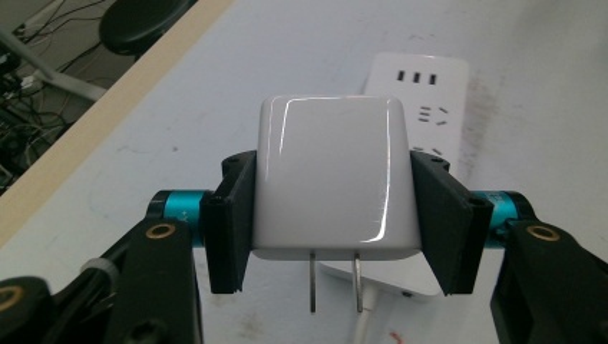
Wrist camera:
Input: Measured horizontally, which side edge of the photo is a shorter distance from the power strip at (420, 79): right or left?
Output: right
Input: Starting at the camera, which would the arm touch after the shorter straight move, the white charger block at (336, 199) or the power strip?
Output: the white charger block
